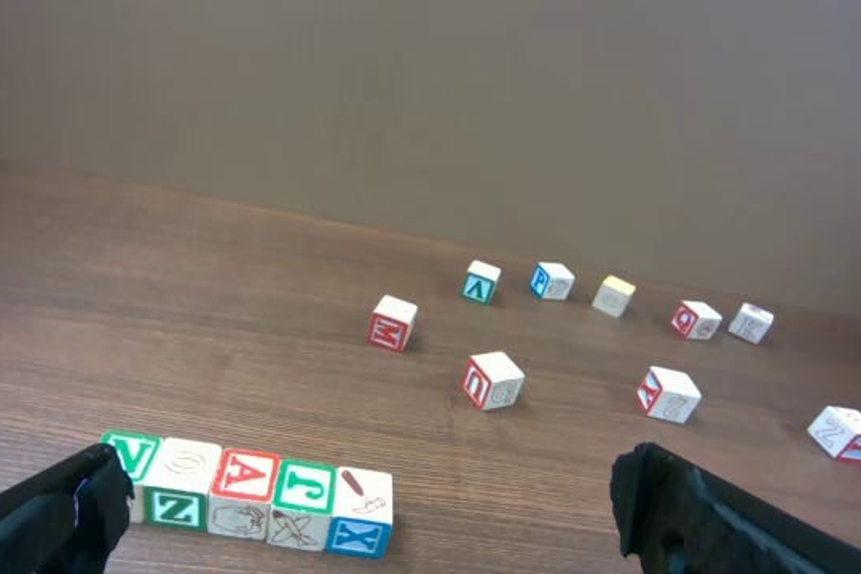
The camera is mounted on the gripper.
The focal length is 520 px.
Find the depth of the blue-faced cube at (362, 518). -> 9.8 in
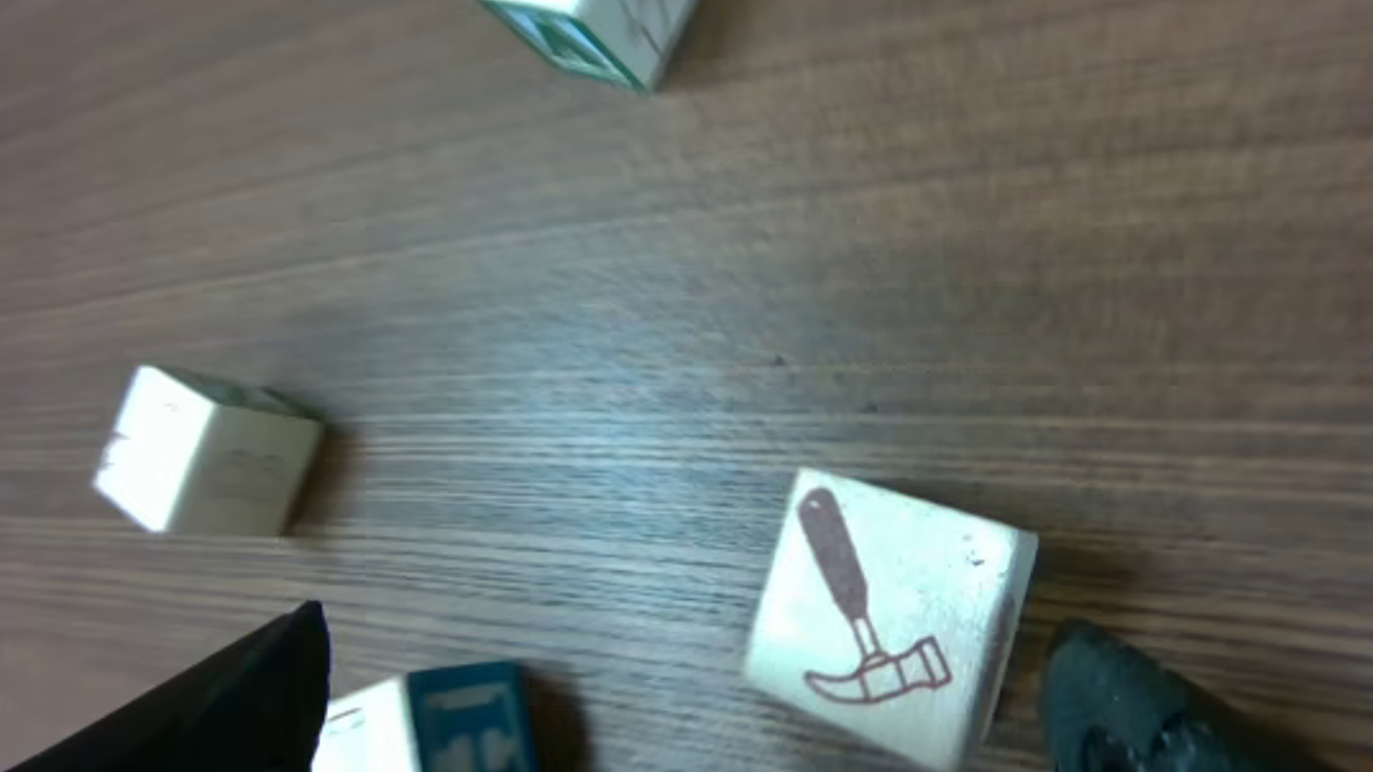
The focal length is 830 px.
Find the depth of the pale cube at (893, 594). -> 4.1 in
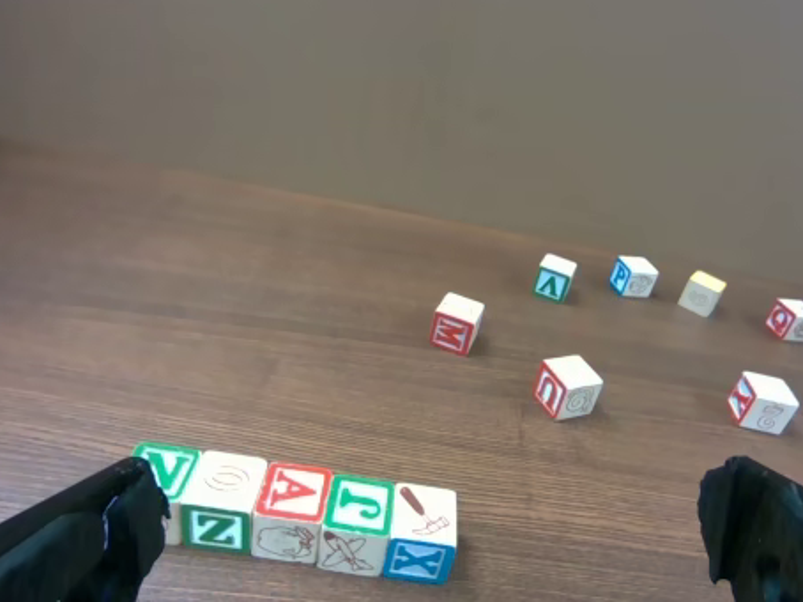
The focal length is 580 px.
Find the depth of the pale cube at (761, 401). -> 15.4 in
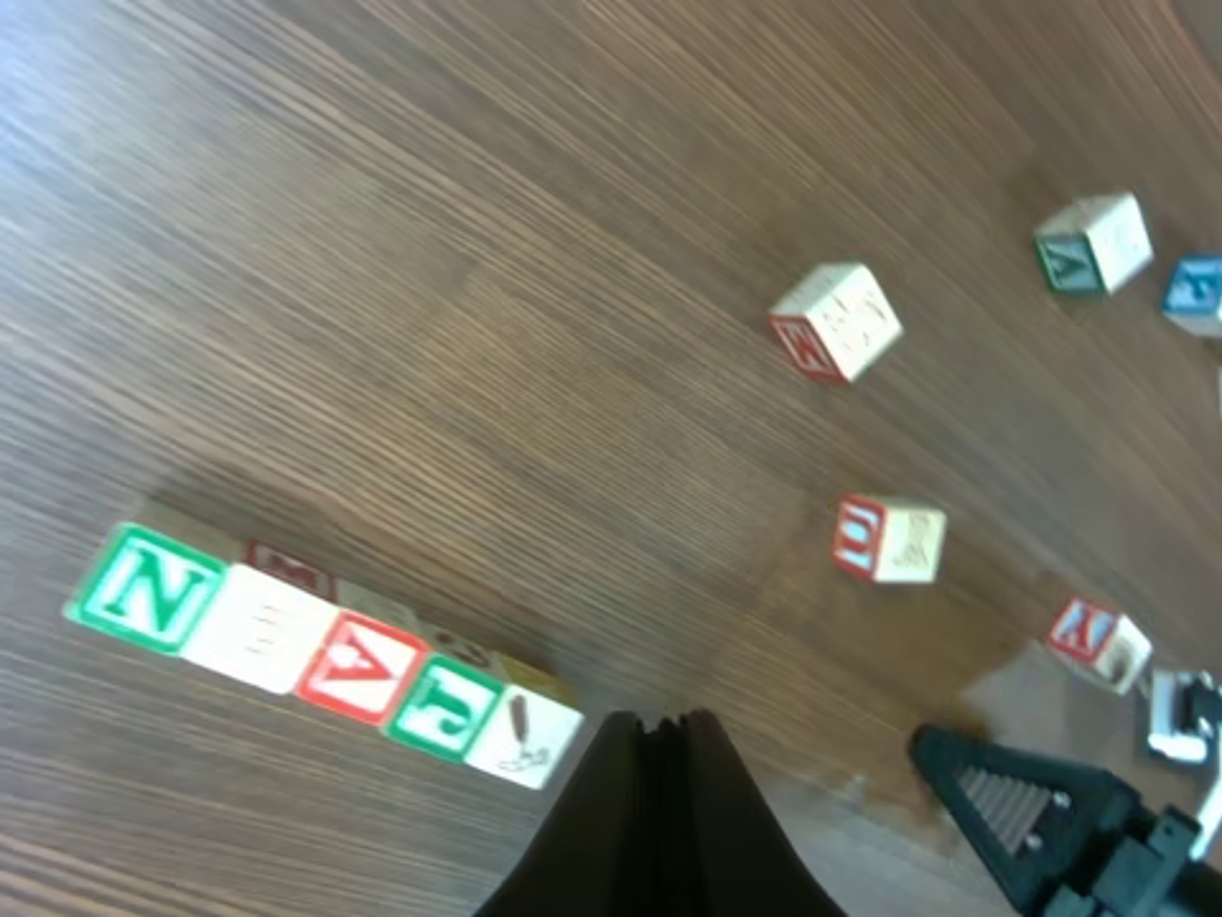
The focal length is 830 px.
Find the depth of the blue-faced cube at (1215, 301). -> 14.9 in
